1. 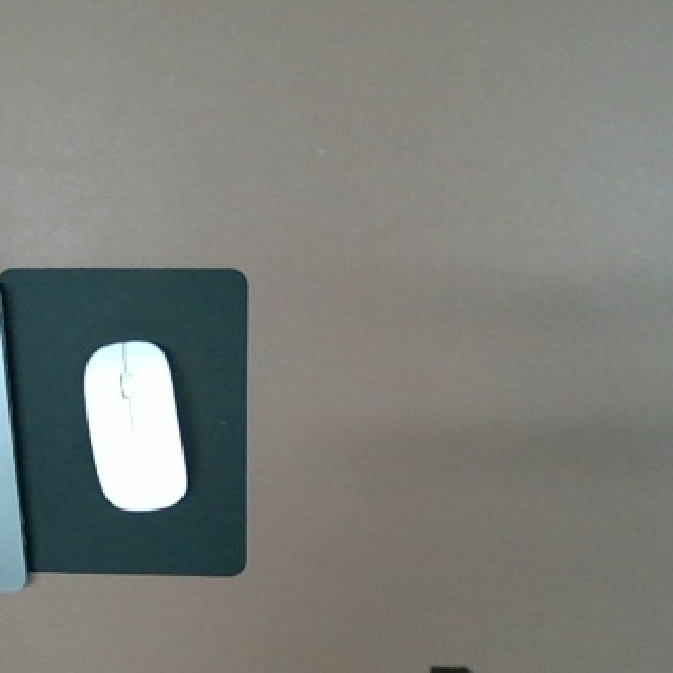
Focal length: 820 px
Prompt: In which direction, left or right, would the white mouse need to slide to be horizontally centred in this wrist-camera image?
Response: Right

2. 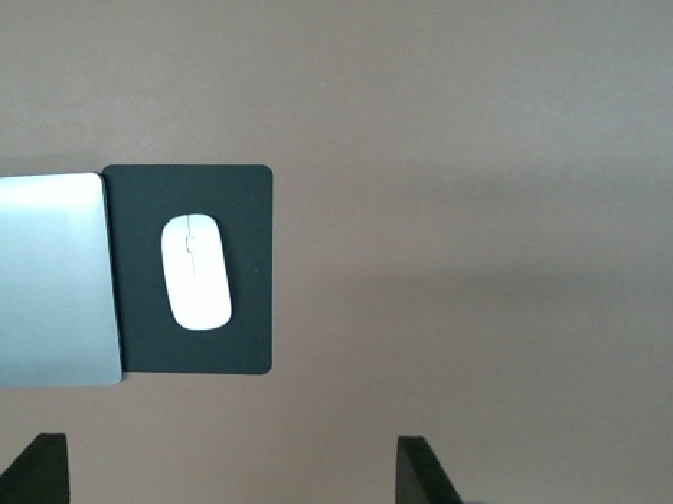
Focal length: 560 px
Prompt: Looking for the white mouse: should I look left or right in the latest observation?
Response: Left

